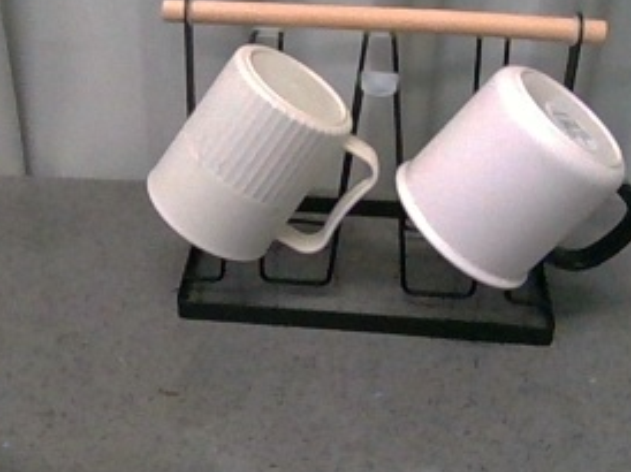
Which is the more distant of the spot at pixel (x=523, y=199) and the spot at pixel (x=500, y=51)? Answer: The spot at pixel (x=500, y=51)
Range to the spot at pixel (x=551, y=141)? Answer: 45.3 centimetres
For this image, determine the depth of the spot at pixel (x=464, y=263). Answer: 48.6 centimetres
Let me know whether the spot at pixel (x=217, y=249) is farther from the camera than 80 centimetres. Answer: No
